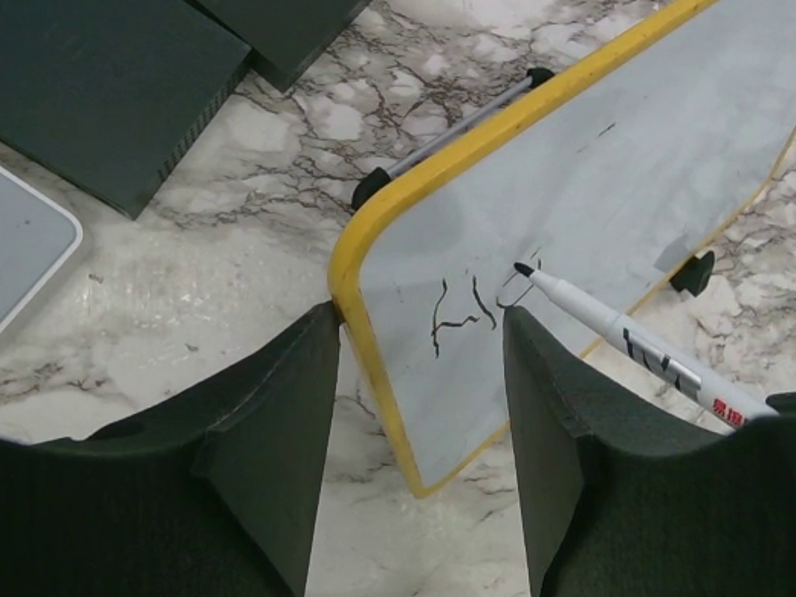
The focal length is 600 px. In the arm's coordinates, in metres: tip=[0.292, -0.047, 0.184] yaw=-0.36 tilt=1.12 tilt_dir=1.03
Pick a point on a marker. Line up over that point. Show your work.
Marker: pixel (698, 382)
Where the gripper would land: (404, 324)
Error right in the image ≈ 0.076 m
Error up in the image ≈ -0.016 m
Image right, in the arm's axes = (cos(yaw), sin(yaw)) = (cos(-0.36), sin(-0.36)) = (0.936, -0.352)
Image up, in the arm's axes = (-sin(yaw), cos(yaw)) = (0.352, 0.936)
Move = error right * image right + error up * image up = 0.076 * (0.936, -0.352) + (-0.016) * (0.352, 0.936) = (0.066, -0.042) m
New position = tip + move = (0.292, -0.047) + (0.066, -0.042) = (0.358, -0.089) m
Length of the move = sqrt(0.066^2 + (-0.042)^2) = 0.078 m
Lined up to begin with (within 0.02 m)? 0.078 >= 0.02, so no
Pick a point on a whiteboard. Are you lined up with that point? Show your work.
Whiteboard: pixel (607, 191)
Where the gripper would land: (404, 324)
Error right in the image ≈ 0.077 m
Error up in the image ≈ 0.049 m
Image right, in the arm's axes = (cos(yaw), sin(yaw)) = (cos(-0.36), sin(-0.36)) = (0.936, -0.352)
Image up, in the arm's axes = (-sin(yaw), cos(yaw)) = (0.352, 0.936)
Move = error right * image right + error up * image up = 0.077 * (0.936, -0.352) + 0.049 * (0.352, 0.936) = (0.089, 0.019) m
New position = tip + move = (0.292, -0.047) + (0.089, 0.019) = (0.381, -0.028) m
Length of the move = sqrt(0.089^2 + 0.019^2) = 0.091 m
Lined up (within 0.02 m)? 0.091 >= 0.02, so no
